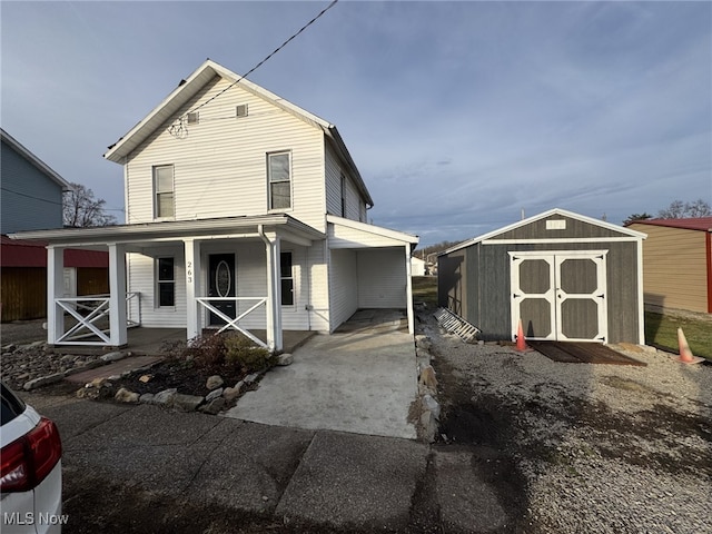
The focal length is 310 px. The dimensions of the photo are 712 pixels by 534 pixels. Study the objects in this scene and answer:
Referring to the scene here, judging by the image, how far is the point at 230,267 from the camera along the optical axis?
9.19m

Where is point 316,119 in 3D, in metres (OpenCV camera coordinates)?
(-1.03, -3.83, 8.17)

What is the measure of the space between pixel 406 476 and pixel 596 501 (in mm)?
1521

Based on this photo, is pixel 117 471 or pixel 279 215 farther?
pixel 279 215

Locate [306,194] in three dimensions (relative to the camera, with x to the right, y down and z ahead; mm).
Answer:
(-1353, -1991, 8594)

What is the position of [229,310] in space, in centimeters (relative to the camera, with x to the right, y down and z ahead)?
(-374, 130, 930)

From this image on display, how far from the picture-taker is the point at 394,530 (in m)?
2.23

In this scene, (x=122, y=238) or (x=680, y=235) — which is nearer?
(x=122, y=238)

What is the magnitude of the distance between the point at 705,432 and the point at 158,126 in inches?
507

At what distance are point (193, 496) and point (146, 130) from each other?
9.94 meters

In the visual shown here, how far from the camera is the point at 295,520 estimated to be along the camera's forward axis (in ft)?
7.63

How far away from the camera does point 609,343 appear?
7.55m

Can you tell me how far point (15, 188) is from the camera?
15773 mm

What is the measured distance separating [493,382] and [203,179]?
8.88 m

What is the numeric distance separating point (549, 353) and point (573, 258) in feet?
8.27

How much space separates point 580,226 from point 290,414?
7.84 m

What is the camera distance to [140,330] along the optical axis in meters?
9.03

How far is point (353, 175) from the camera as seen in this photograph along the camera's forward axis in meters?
11.5

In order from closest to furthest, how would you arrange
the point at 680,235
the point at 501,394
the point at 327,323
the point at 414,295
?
1. the point at 501,394
2. the point at 327,323
3. the point at 680,235
4. the point at 414,295

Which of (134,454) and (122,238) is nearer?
(134,454)

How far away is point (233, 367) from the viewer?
17.6 ft

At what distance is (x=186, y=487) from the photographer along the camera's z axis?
2.68 m

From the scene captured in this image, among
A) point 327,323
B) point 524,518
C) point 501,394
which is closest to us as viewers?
point 524,518
